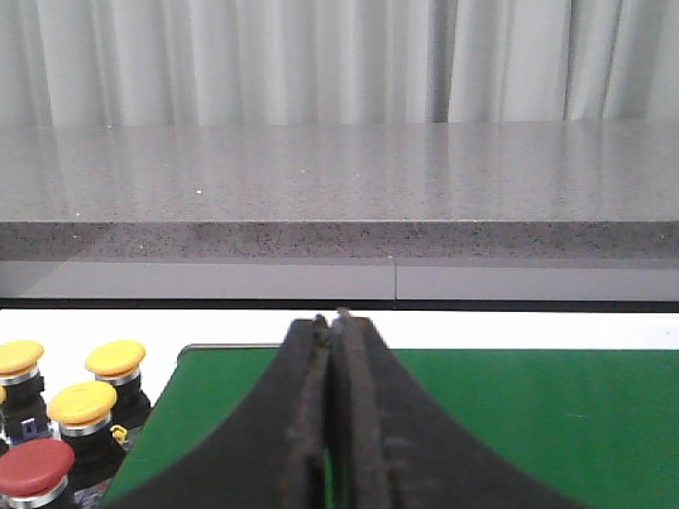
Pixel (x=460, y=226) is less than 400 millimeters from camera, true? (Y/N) N
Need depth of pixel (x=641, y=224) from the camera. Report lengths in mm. 581 millimeters
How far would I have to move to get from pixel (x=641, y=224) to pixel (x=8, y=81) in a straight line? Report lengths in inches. 40.1 inches
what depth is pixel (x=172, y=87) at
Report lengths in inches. 41.0 inches
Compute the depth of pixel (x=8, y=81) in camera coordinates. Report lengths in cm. 106.1 centimeters
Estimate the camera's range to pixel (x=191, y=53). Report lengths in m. 1.020 meters
